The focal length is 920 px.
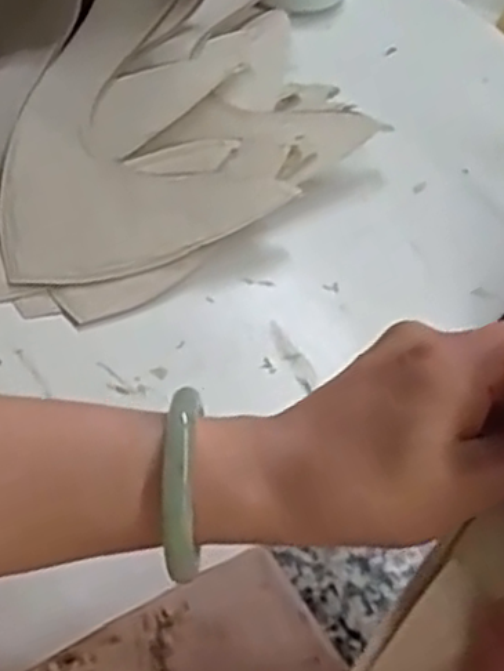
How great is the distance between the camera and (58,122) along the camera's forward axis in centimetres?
55.2

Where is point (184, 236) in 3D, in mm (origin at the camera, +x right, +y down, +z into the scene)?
(-39, -58, 532)

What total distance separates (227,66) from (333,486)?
0.344 m

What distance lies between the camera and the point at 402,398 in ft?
1.025

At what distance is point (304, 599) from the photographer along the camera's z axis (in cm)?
40.9

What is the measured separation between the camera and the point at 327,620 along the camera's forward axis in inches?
15.98

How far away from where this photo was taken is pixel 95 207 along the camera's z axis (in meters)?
0.533

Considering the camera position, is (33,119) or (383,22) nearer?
(33,119)

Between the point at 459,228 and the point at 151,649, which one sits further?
the point at 459,228

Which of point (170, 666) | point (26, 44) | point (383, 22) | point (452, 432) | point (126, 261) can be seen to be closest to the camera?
point (452, 432)

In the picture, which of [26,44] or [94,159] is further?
[26,44]

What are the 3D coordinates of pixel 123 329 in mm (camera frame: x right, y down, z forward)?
(-72, -4, 510)

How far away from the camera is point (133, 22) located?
56.7 cm

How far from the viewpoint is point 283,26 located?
2.154 feet

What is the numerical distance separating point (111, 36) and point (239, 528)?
1.196 ft

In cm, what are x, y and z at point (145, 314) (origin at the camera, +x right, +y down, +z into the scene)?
(-6.0, -1.2, 51.6)

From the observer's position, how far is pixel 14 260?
515mm

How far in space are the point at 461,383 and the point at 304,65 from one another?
431 mm

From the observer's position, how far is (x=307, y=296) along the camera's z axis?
54.8cm

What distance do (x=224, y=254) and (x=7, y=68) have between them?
0.699 feet

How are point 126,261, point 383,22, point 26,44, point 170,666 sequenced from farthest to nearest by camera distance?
point 383,22
point 26,44
point 126,261
point 170,666

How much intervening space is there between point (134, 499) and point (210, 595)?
91 mm

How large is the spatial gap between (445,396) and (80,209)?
291 mm
